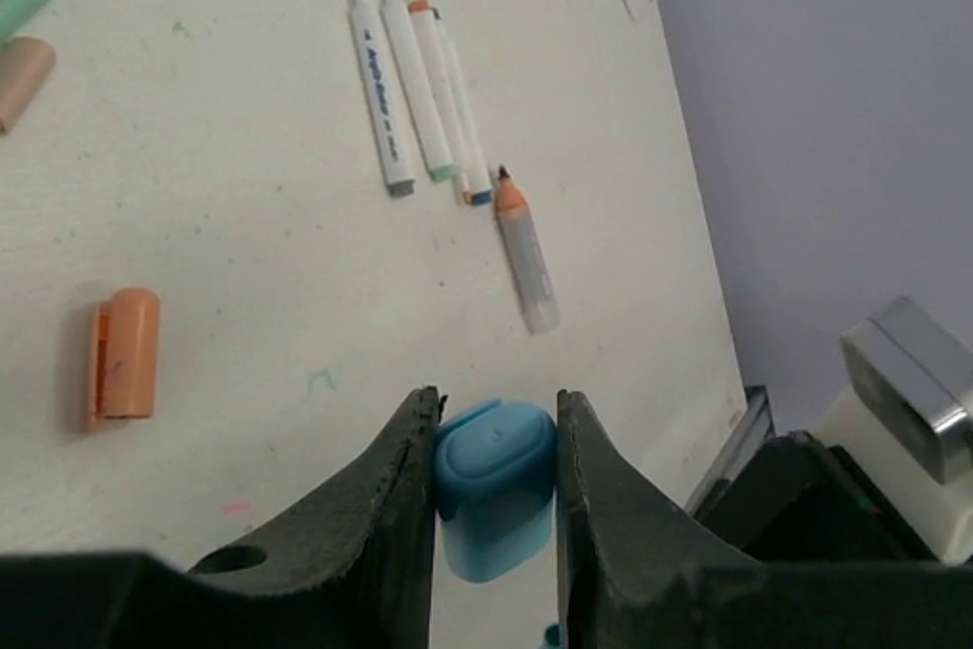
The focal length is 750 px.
- Let's figure out how wide the orange cap at (x=128, y=317) is.
- I'd put it at 2 centimeters.
- How long is the orange cap at (x=128, y=317) in actual size?
- 4 centimeters.
